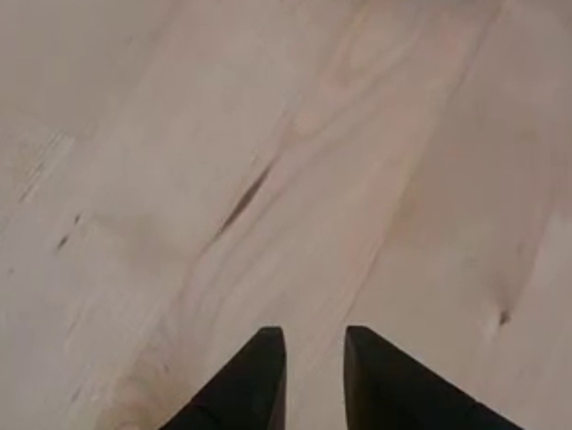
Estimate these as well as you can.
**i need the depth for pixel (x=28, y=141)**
0.165 meters

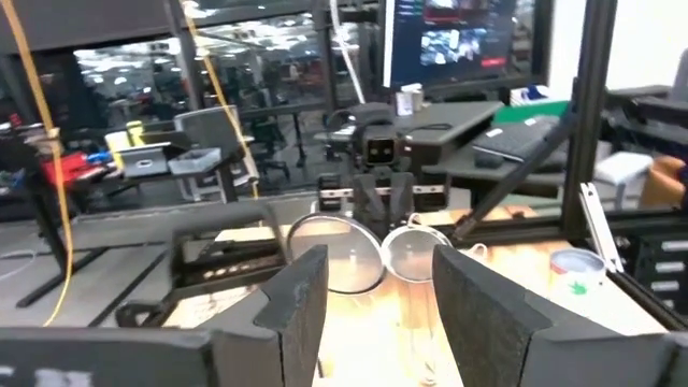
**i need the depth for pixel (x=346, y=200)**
0.498 meters

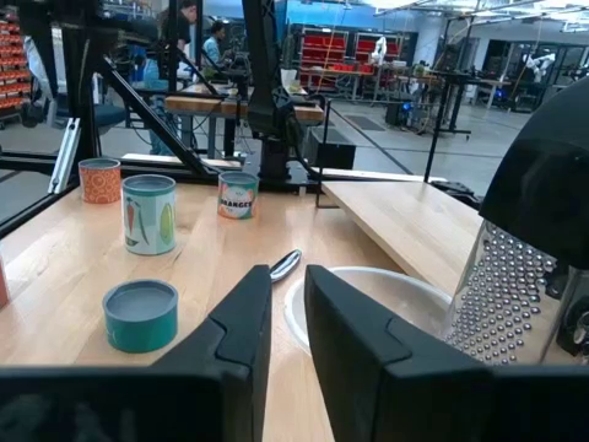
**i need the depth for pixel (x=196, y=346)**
0.061 meters

